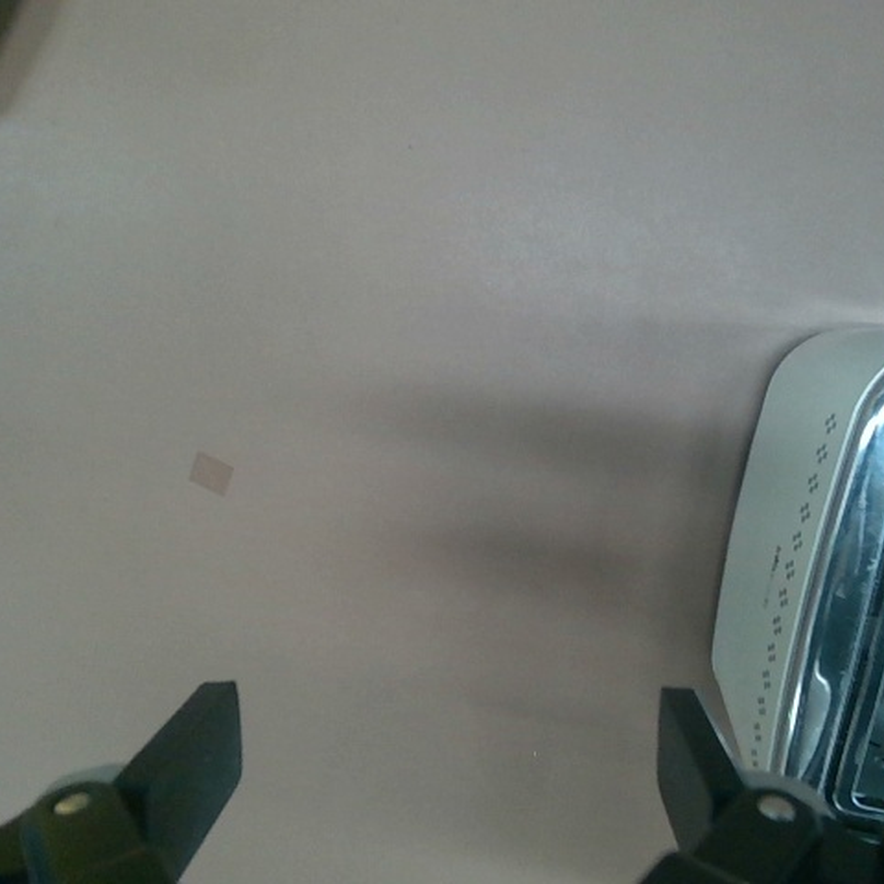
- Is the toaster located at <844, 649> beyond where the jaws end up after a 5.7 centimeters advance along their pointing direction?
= yes
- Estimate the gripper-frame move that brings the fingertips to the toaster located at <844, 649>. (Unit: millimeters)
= 146 to the right, 33 down and 110 forward
